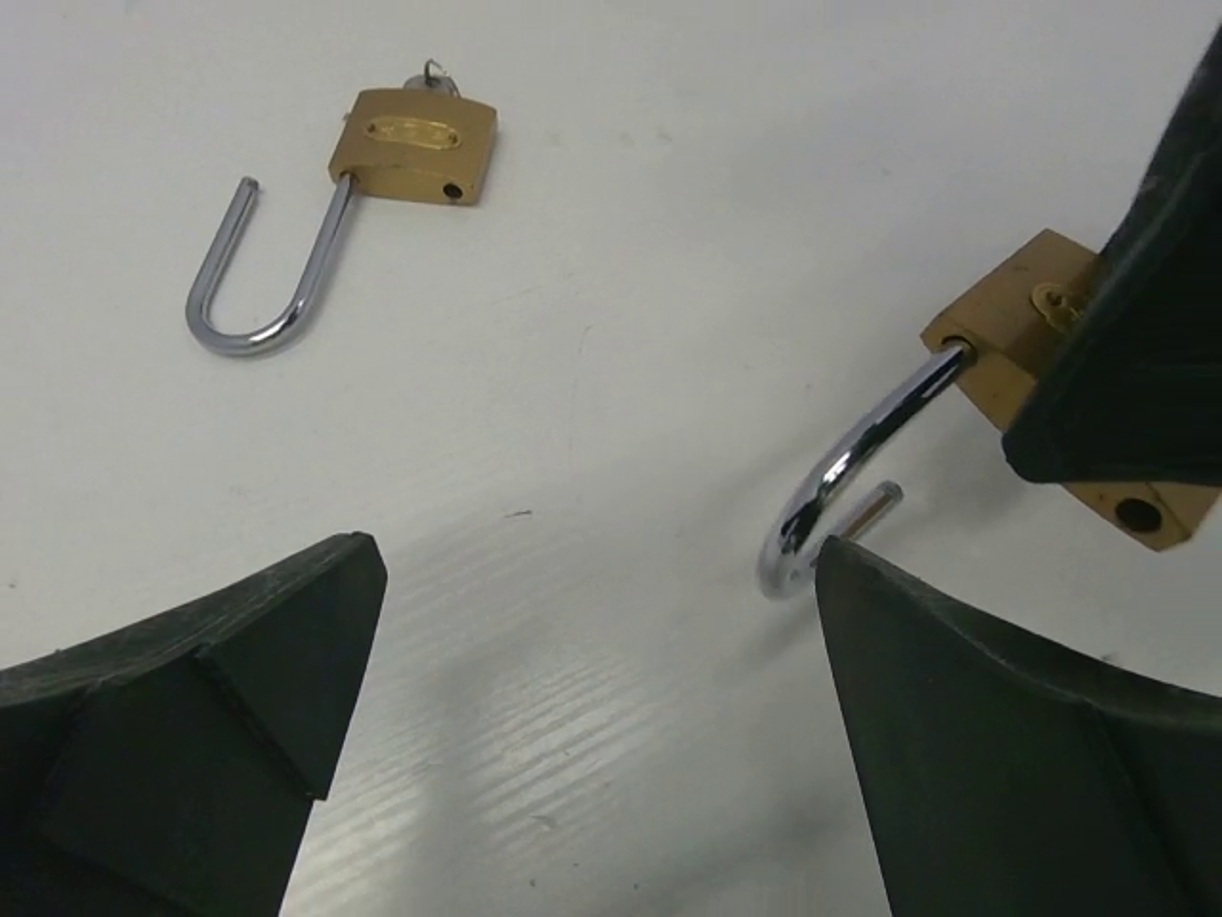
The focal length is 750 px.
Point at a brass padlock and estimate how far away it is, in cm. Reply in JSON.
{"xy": [417, 142], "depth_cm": 28.8}
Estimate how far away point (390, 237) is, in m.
0.29
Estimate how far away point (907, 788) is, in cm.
10.3
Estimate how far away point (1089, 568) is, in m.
0.23
